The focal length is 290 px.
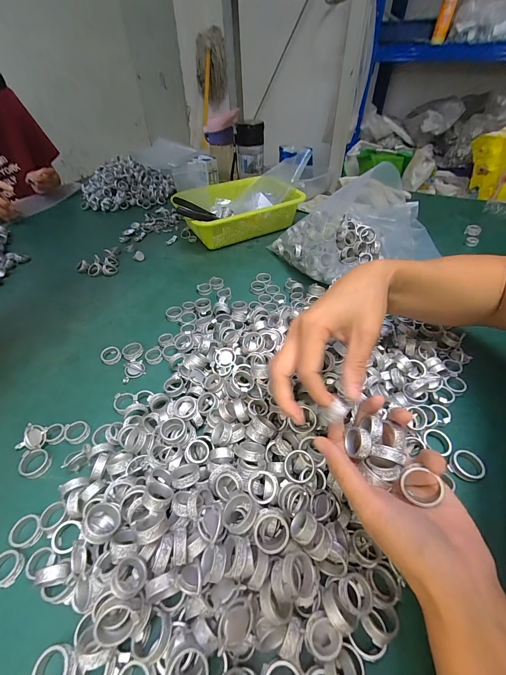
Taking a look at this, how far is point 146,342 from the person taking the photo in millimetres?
435

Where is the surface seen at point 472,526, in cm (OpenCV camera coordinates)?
(14.3, 12.3, 18.7)

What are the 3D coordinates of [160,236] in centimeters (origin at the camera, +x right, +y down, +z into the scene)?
(-21.7, -23.8, 67.7)

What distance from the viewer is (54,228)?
756mm

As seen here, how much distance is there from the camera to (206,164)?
729 mm

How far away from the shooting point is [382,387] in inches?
12.21

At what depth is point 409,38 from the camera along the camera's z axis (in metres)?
1.501

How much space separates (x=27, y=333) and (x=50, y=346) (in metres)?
0.061

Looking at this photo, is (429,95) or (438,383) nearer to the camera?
(438,383)

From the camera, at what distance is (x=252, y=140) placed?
28.57 inches

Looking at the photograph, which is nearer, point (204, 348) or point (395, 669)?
point (395, 669)

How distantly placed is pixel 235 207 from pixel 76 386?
52.0 centimetres

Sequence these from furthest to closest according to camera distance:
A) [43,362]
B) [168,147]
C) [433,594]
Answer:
[168,147] → [43,362] → [433,594]

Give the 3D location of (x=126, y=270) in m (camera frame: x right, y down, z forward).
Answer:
(-0.255, -0.135, 0.579)

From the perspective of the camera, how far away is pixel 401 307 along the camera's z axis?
287mm

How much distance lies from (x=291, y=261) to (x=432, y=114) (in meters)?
1.681

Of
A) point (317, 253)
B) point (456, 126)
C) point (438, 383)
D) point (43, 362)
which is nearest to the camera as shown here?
point (438, 383)

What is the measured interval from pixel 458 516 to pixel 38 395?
0.455m

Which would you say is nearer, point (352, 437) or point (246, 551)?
point (246, 551)

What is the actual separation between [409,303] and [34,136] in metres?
1.244

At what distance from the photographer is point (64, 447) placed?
12.59 inches

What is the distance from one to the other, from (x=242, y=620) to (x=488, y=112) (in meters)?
1.991

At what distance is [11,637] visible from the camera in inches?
8.52
